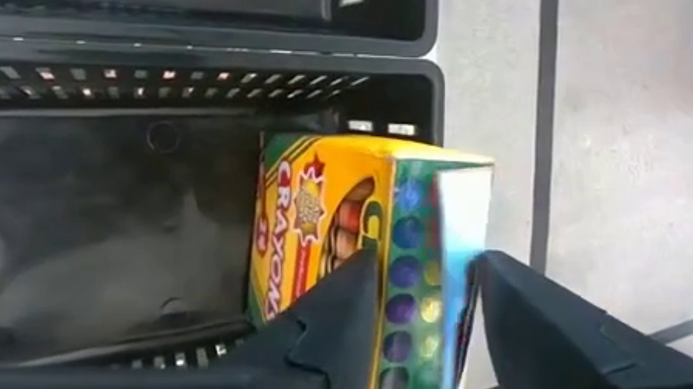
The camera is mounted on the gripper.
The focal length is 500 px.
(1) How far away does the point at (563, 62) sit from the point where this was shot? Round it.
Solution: 1.5 meters
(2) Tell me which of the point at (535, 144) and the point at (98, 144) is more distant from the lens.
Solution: the point at (535, 144)
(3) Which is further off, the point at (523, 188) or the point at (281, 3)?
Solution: the point at (523, 188)
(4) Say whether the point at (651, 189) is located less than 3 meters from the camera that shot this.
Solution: yes
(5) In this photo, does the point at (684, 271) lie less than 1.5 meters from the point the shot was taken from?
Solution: no
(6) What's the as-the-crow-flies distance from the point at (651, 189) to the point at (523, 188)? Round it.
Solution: 0.6 meters
